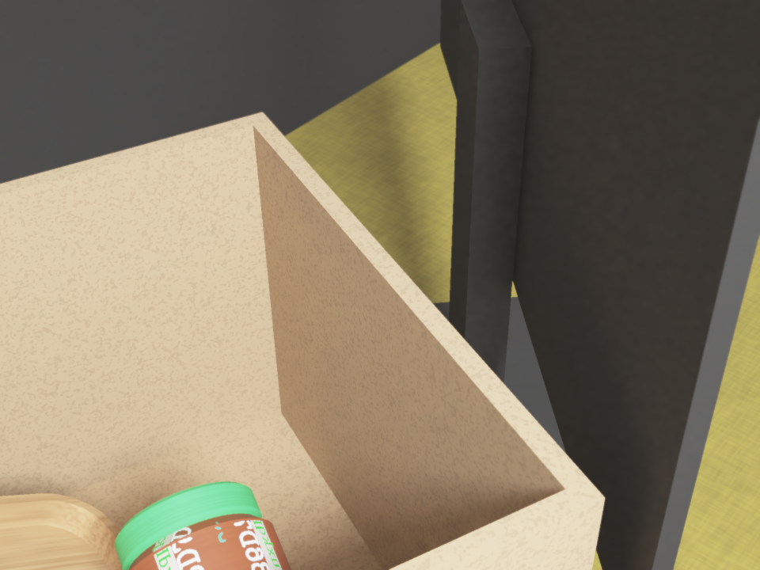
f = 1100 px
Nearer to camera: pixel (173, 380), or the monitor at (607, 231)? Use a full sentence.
The nearer to the camera, of pixel (173, 380) and the monitor at (607, 231), is the monitor at (607, 231).

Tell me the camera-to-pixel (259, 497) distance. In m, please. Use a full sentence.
The distance from the camera to pixel (259, 497) is 0.665 metres.

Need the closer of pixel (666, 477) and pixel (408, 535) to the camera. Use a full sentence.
Between pixel (666, 477) and pixel (408, 535), the one that comes first in depth is pixel (666, 477).

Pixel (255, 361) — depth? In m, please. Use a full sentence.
The z-distance from the camera to pixel (255, 361) is 0.681 metres.

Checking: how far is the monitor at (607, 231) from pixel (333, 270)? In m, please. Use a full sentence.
The straight-line distance between the monitor at (607, 231) and pixel (333, 270) is 0.161 metres.

